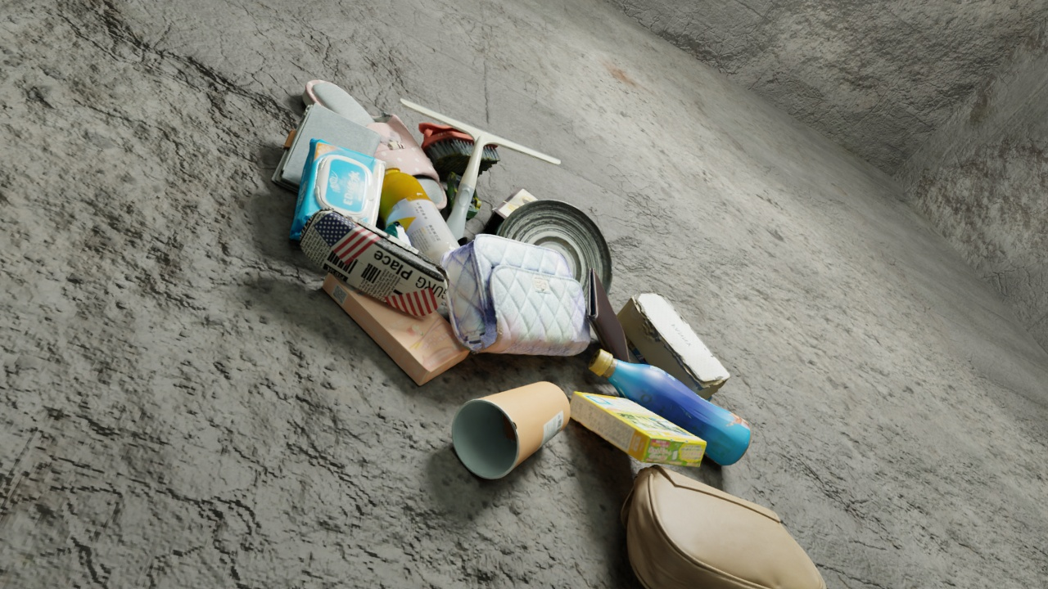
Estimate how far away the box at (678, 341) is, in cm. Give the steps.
Edges: (628, 299), (711, 397)
Actual size ≈ 17.9 cm
Apparent size = sqrt((711 - 628)^2 + (397 - 299)^2) = 128 px
Focal length ≈ 750 px
Distance = focal length * actual size / apparent size = 750 * 17.9 / 128 = 104.9 cm
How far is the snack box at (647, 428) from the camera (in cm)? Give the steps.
Edges: (571, 396), (699, 465)
Actual size ≈ 16.2 cm
Apparent size = sqrt((699 - 571)^2 + (465 - 396)^2) = 145 px
Distance = focal length * actual size / apparent size = 750 * 16.2 / 145 = 83.8 cm
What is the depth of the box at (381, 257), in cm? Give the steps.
Edges: (304, 225), (443, 300)
Actual size ≈ 16.7 cm
Apparent size = sqrt((443 - 304)^2 + (300 - 225)^2) = 158 px
Distance = focal length * actual size / apparent size = 750 * 16.7 / 158 = 79.3 cm
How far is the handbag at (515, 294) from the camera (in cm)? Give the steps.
Edges: (446, 298), (585, 298)
Actual size ≈ 16.2 cm
Apparent size = 585 - 446 = 139 px
Distance = focal length * actual size / apparent size = 750 * 16.2 / 139 = 87.4 cm
